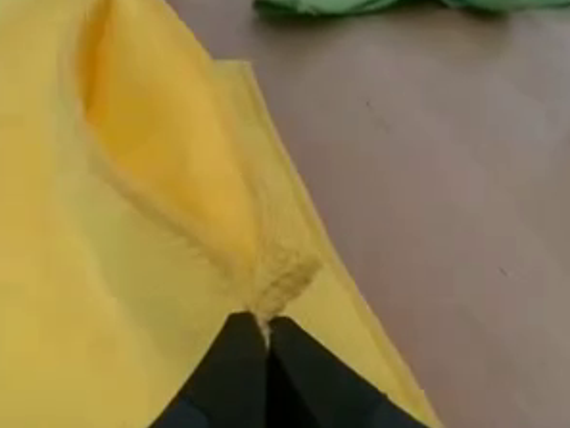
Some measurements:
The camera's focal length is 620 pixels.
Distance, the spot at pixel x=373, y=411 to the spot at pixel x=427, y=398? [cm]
11.5cm.
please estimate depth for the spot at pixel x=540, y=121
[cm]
28.5cm.
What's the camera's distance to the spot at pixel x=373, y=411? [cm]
7.1cm.
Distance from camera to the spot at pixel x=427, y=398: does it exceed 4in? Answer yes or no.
Yes.
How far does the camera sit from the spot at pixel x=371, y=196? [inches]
9.3in.
